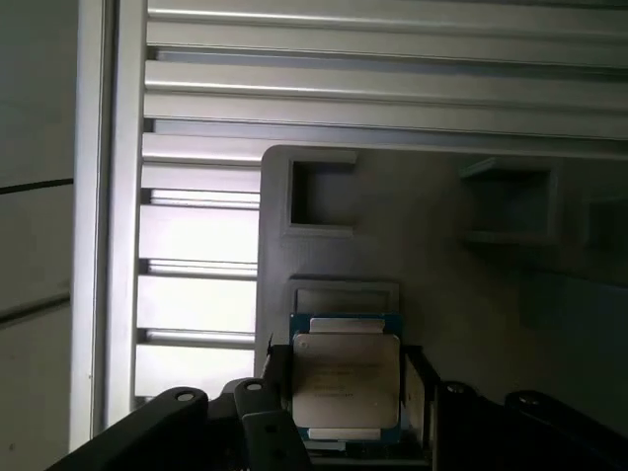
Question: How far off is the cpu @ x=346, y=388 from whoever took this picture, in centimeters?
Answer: 15.3

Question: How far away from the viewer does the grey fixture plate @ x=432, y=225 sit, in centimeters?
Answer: 21.1

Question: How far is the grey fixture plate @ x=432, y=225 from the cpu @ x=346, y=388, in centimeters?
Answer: 10.2

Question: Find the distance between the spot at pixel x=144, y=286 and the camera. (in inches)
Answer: 8.6

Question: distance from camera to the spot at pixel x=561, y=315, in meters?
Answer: 0.210

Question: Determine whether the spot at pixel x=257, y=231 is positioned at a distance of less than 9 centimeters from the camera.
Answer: No

